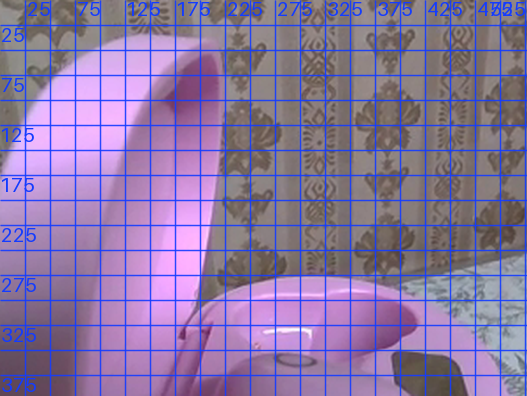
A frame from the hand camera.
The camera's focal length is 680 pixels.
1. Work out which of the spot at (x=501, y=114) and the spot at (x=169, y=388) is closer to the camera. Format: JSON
{"value": "spot at (x=169, y=388)"}
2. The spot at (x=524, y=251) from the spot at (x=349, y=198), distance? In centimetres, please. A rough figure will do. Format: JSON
{"value_cm": 23}
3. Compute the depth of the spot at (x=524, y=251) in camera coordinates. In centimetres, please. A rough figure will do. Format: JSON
{"value_cm": 74}
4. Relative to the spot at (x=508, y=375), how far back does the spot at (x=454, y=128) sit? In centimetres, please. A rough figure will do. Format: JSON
{"value_cm": 13}
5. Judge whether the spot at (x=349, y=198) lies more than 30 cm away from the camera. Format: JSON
{"value": true}
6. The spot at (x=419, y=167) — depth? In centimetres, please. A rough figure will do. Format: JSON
{"value_cm": 68}
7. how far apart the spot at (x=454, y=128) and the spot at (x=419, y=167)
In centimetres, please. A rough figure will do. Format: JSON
{"value_cm": 5}
